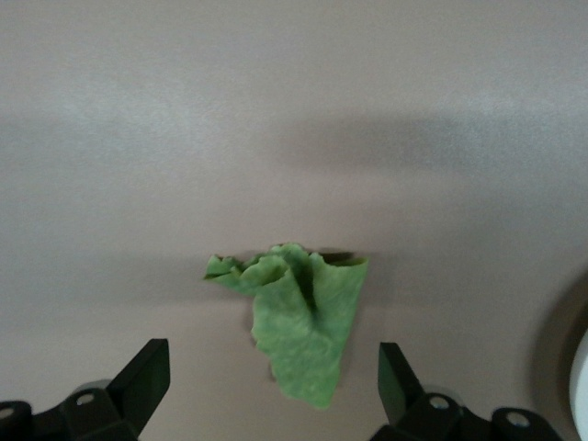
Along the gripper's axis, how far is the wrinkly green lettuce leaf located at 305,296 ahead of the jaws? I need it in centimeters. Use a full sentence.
The remaining forward travel before the fingers are even with the wrinkly green lettuce leaf located at 305,296 is 6.9cm.
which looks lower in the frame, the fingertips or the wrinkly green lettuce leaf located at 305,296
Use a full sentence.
In the frame, the fingertips appear lower than the wrinkly green lettuce leaf located at 305,296.
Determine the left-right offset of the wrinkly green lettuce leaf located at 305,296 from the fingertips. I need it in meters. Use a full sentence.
The lateral offset of the wrinkly green lettuce leaf located at 305,296 from the gripper fingertips is 0.016m right.
